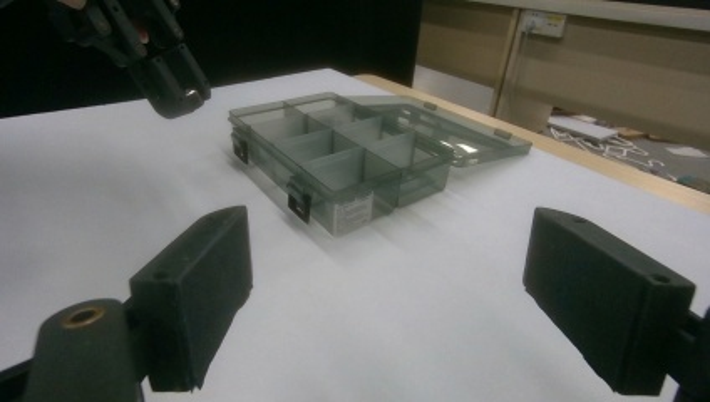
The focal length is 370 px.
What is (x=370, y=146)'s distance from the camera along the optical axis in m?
0.319

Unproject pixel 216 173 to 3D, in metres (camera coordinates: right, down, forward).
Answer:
(-0.132, -0.026, 0.347)

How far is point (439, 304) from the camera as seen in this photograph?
228 millimetres

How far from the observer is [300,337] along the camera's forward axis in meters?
0.204

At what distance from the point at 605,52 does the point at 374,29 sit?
2.894ft

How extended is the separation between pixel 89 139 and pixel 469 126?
0.440 meters

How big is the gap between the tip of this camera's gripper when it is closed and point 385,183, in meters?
0.165

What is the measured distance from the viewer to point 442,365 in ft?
0.635

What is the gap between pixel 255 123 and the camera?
38.4 centimetres

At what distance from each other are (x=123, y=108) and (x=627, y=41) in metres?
1.550

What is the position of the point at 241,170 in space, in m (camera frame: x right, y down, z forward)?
(-0.110, -0.030, 0.354)

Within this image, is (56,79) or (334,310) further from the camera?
(56,79)

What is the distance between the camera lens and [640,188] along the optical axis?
1.270ft

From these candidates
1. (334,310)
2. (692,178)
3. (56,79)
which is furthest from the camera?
(692,178)

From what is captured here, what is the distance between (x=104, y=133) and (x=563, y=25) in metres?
1.581

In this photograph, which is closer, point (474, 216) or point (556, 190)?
point (474, 216)

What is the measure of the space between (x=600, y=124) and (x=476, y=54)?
103.3cm

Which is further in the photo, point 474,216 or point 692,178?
point 692,178

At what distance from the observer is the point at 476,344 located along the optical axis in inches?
8.08

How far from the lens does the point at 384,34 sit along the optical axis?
1.188m

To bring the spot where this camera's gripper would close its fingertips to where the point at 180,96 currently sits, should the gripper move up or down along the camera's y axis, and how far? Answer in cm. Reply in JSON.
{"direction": "up", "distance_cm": 7.7}

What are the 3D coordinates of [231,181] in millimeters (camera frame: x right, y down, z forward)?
(-114, -18, 337)

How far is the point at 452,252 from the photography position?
0.267 m

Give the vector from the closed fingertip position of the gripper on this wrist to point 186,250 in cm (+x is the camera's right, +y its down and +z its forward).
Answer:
(-4.2, 0.3, -4.1)

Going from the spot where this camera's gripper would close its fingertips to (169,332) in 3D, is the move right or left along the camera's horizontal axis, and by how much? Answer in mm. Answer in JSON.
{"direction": "left", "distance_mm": 41}

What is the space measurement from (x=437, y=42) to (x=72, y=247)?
1910mm

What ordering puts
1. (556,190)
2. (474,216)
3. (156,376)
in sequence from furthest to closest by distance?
1. (556,190)
2. (474,216)
3. (156,376)
